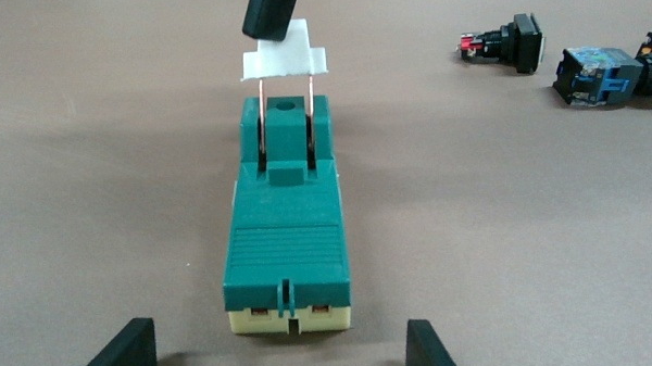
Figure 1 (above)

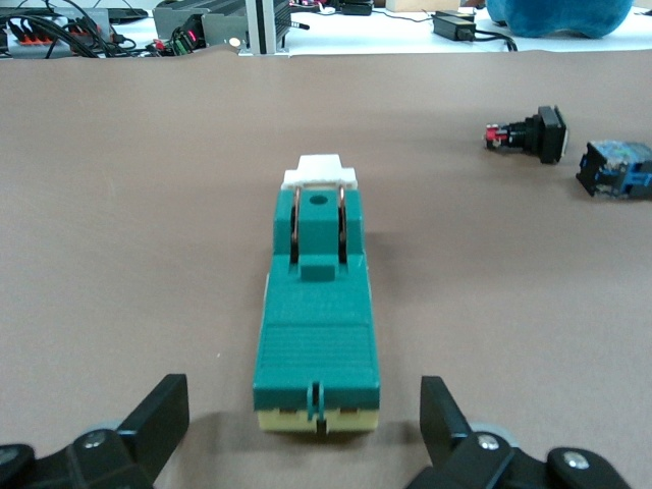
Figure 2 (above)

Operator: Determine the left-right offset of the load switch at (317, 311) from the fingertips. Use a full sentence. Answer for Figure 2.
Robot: Laterally, the load switch at (317, 311) lies away from the gripper tips by 0.6 centimeters to the right.
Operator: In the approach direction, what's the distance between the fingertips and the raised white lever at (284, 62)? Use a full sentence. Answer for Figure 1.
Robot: Depth-wise, along the approach, the raised white lever at (284, 62) lies in front of the fingers by 5.5 centimeters.
